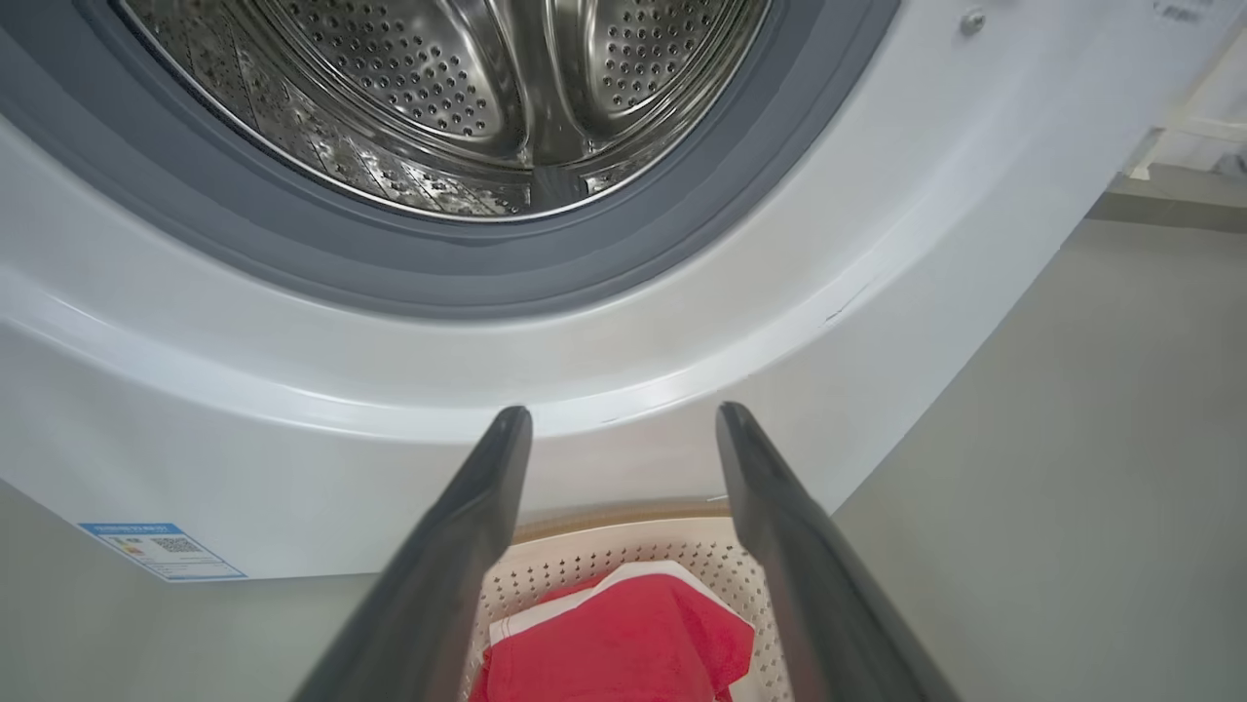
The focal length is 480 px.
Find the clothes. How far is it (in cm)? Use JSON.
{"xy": [623, 634], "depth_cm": 30.6}
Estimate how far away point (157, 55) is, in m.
0.201
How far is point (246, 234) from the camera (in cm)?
19.9
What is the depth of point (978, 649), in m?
0.424
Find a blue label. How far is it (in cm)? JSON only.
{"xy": [161, 550], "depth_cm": 34.1}
